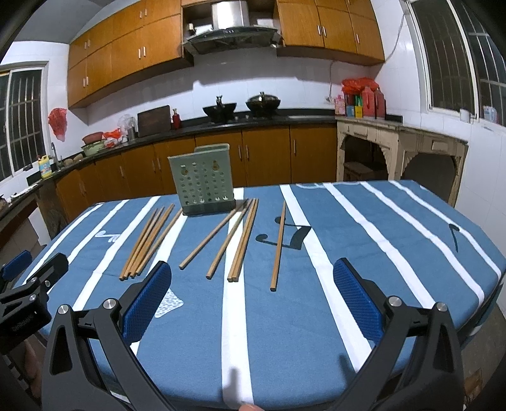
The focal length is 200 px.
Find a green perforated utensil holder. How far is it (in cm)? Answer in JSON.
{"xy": [202, 180], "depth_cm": 42.1}
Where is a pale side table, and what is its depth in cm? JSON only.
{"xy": [395, 142], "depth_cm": 72.7}
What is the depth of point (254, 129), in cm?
146.8
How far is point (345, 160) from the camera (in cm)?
151.6
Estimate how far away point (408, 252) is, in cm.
26.0
